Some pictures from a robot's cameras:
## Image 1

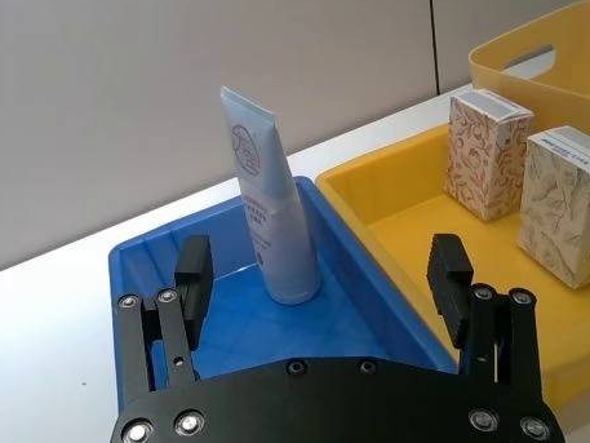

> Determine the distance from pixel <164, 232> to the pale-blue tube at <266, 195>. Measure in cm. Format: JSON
{"estimate_cm": 13.2}
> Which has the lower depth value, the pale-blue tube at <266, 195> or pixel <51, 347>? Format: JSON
{"estimate": "pale-blue tube at <266, 195>"}
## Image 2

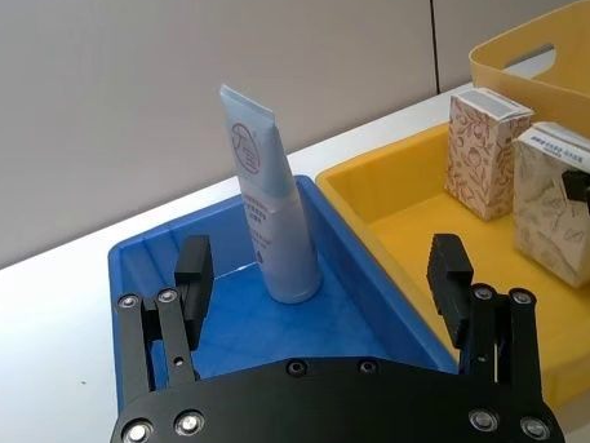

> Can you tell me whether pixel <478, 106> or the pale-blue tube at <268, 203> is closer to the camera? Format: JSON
{"estimate": "pale-blue tube at <268, 203>"}
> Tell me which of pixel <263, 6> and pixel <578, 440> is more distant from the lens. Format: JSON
{"estimate": "pixel <263, 6>"}
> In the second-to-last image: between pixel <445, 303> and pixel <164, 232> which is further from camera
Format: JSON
{"estimate": "pixel <164, 232>"}
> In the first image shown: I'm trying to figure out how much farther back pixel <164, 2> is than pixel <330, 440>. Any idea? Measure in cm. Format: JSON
{"estimate_cm": 36.4}
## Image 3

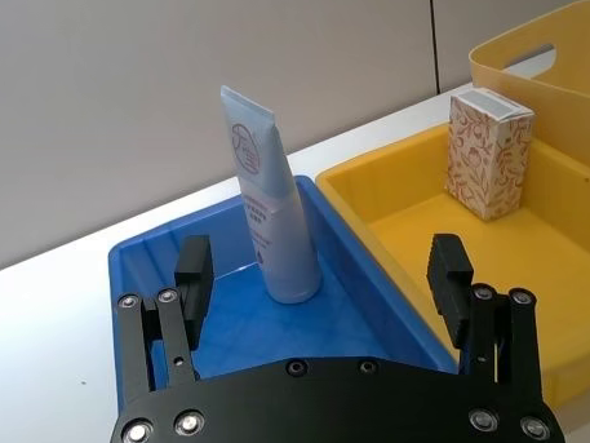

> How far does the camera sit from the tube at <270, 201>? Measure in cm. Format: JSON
{"estimate_cm": 33.3}
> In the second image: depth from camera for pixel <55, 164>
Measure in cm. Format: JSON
{"estimate_cm": 50.5}
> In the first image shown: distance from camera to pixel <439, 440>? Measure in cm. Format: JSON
{"estimate_cm": 10.7}
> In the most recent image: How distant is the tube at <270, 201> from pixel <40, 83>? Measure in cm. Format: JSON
{"estimate_cm": 27.6}
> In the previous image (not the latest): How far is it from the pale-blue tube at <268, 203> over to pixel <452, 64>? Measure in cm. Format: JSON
{"estimate_cm": 44.6}
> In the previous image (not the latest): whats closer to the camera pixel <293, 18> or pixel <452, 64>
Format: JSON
{"estimate": "pixel <293, 18>"}
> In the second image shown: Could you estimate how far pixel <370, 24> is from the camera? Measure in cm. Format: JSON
{"estimate_cm": 58.6}
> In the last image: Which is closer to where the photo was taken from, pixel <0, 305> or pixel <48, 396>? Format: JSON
{"estimate": "pixel <48, 396>"}
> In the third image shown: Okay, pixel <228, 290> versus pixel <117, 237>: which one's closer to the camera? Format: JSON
{"estimate": "pixel <228, 290>"}
